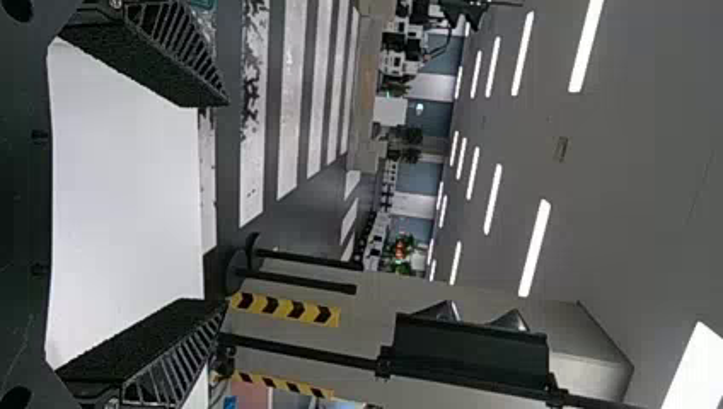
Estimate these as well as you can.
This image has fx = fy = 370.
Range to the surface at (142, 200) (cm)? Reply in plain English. The range from the camera to the surface at (142, 200) is 53.8 centimetres.
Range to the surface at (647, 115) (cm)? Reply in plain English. The range from the camera to the surface at (647, 115) is 254.6 centimetres.
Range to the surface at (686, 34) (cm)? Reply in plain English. The range from the camera to the surface at (686, 34) is 228.8 centimetres.
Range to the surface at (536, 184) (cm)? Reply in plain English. The range from the camera to the surface at (536, 184) is 448.5 centimetres.
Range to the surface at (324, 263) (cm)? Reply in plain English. The range from the camera to the surface at (324, 263) is 290.0 centimetres.
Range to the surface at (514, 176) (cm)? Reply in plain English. The range from the camera to the surface at (514, 176) is 543.4 centimetres.
